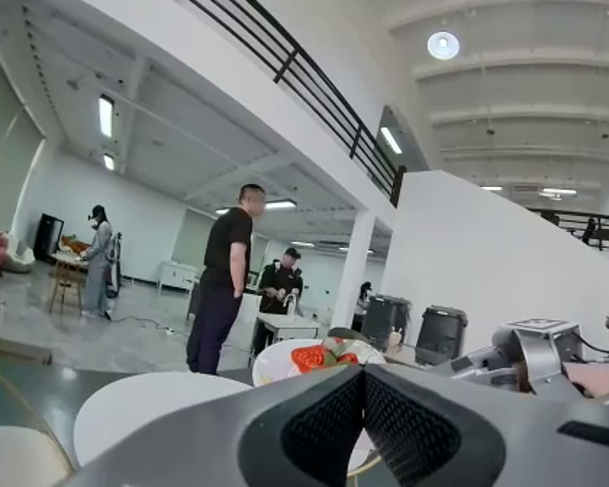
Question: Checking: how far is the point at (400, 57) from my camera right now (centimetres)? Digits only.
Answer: 368.9

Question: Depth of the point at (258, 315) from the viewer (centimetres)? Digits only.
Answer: 263.6

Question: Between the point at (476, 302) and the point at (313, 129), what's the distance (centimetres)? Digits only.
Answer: 326.2

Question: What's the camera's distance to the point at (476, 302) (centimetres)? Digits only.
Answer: 252.5

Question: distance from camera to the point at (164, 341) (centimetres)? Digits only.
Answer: 271.0

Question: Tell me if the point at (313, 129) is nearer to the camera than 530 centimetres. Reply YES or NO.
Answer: YES

